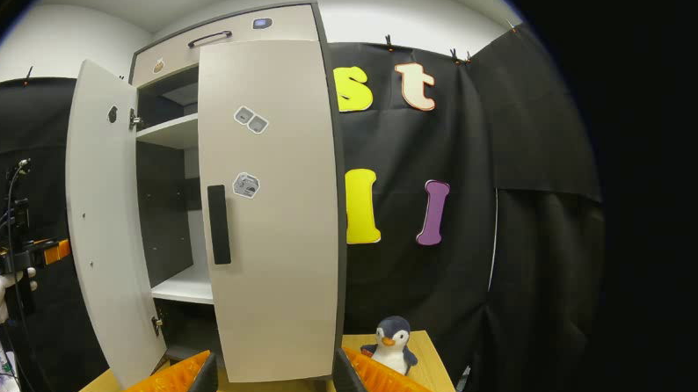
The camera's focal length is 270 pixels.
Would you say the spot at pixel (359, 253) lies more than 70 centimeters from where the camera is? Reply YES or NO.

YES

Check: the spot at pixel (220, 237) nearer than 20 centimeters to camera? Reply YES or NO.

NO

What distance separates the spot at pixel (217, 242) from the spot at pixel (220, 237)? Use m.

about 0.009 meters

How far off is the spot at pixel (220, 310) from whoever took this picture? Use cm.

about 38.5 centimeters

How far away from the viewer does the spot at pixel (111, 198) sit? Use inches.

about 15.8 inches

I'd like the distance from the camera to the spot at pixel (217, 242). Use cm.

about 37.1 centimeters

